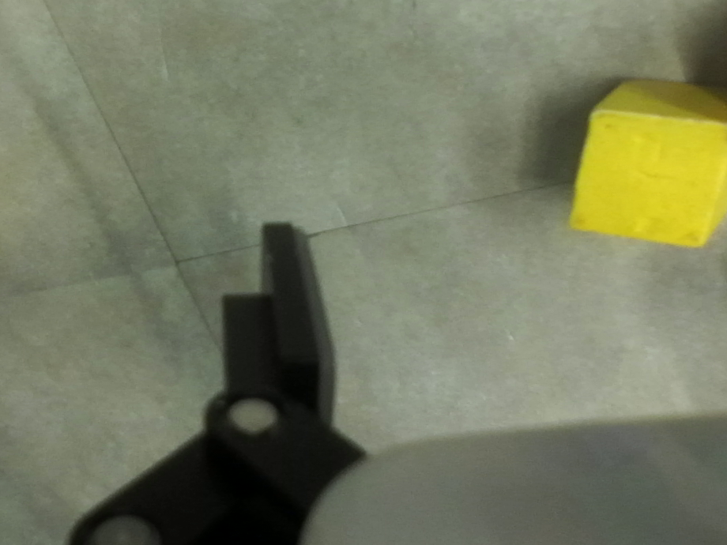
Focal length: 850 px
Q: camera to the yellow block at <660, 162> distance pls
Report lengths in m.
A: approx. 0.255 m
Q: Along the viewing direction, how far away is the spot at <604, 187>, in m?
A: approx. 0.264 m
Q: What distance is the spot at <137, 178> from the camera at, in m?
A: approx. 0.341 m
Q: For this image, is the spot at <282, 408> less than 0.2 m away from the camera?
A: yes
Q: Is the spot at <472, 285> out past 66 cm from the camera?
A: no
